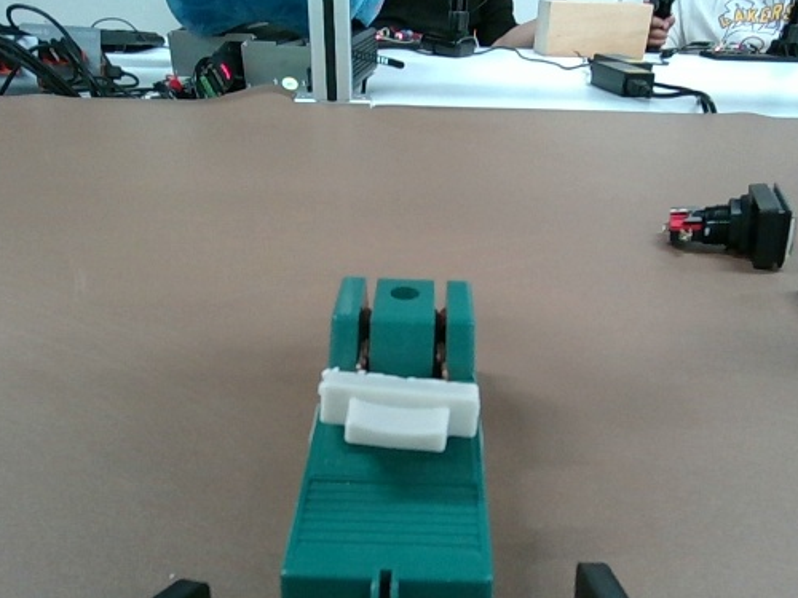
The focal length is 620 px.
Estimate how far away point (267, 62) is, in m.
0.70
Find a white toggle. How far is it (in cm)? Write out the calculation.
Location: (396, 410)
Edge pixels: (321, 404), (477, 420)
Apparent size = √((477 − 321)² + (420 − 404)²) = 157 px
Physical size ≈ 3.7 cm
Distance from the camera = focal length × physical size ÷ apparent size = 620 × 3.7 ÷ 157 = 14.6 cm
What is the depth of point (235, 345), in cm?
25.0
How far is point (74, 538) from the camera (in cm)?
16.4
